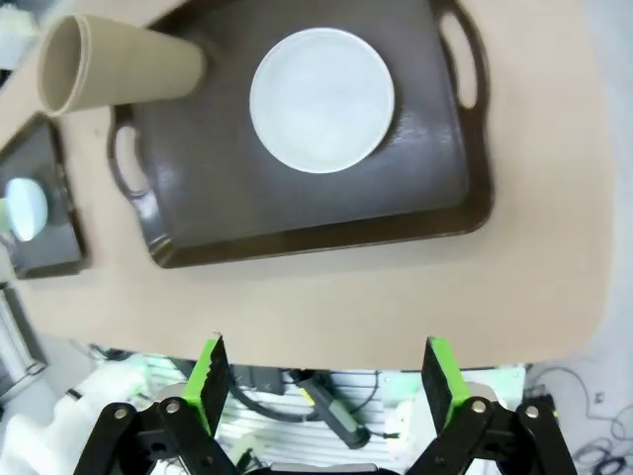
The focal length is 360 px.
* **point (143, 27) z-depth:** 38.0 cm.
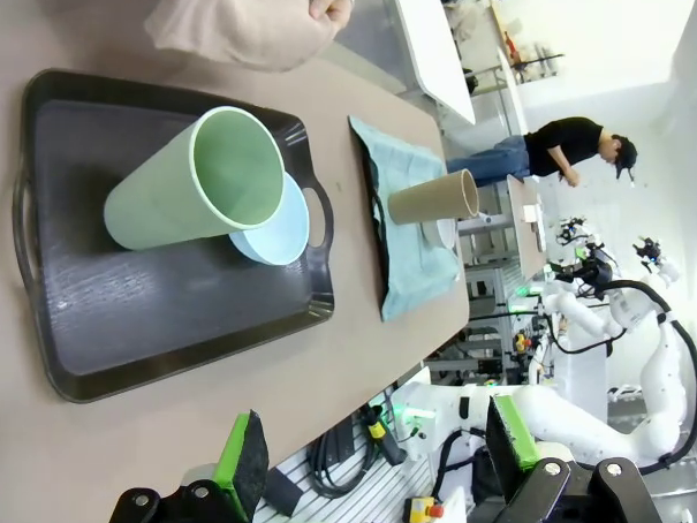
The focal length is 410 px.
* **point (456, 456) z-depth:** 227.4 cm.
